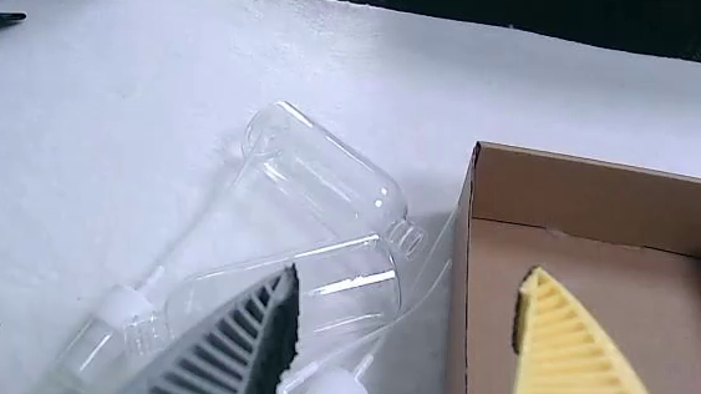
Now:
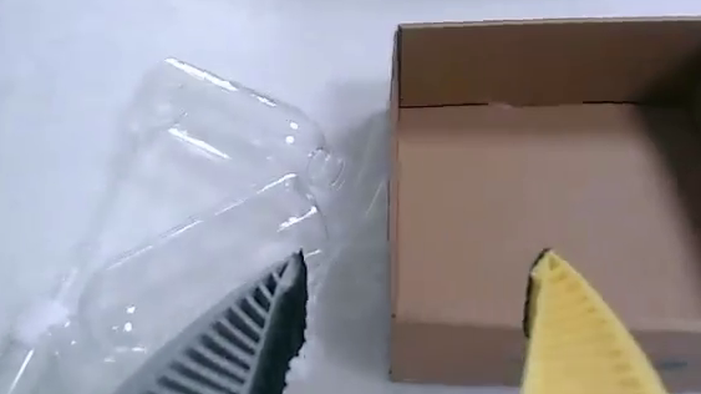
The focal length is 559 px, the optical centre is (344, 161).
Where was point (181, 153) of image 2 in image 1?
[272, 189]
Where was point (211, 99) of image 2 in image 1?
[306, 146]
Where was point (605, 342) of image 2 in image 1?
on the gripper
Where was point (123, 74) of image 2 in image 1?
[233, 103]
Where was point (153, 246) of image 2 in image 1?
[234, 268]
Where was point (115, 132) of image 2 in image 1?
[216, 154]
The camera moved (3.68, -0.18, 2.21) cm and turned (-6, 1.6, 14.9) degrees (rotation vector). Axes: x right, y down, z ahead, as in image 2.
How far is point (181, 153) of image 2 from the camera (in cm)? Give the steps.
Match in image 1: (272, 189)
Lens distortion: small
Corrected for the turn = (272, 189) rotated by (6, -1.6, -14.9) degrees = (258, 151)
Shift in x = 258 - 181 = 77 px
Pixels from centre = 258 - 344 = -86 px
Depth = (focal length * move right - pixels from centre * move ahead) / shift = (559 * 3.68 - (-86) * 2.21) / 77 = (2057.12 - (-190.06)) / 77 = 2247.18 / 77 = 29.2 cm
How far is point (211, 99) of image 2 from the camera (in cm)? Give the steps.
Match in image 1: (306, 146)
Lens distortion: small
Corrected for the turn = (306, 146) rotated by (6, -1.6, -14.9) degrees = (280, 100)
Shift in x = 280 - 211 = 69 px
Pixels from centre = 280 - 344 = -64 px
Depth = (focal length * move right - pixels from centre * move ahead) / shift = (559 * 3.68 - (-64) * 2.21) / 69 = (2057.12 - (-141.44)) / 69 = 2198.56 / 69 = 31.9 cm
